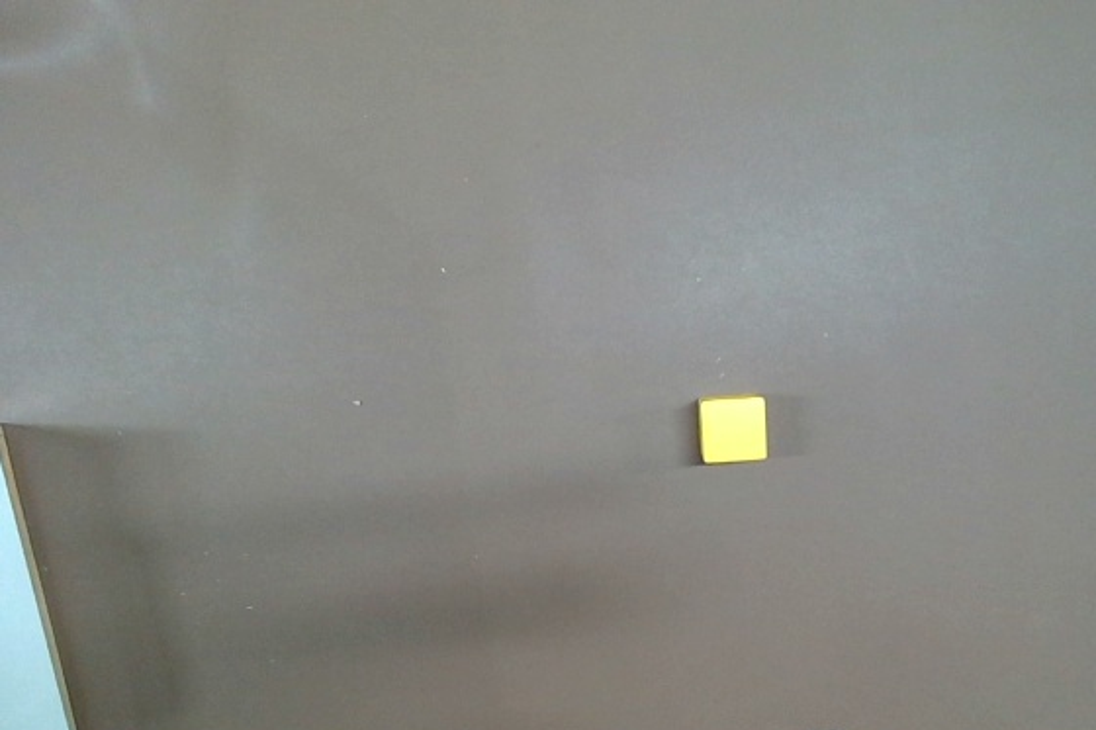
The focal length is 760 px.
The real width of the block at (734, 429) is roughly 2.1 inches.
The distance between the lens and the block at (734, 429) is 23.9 inches.
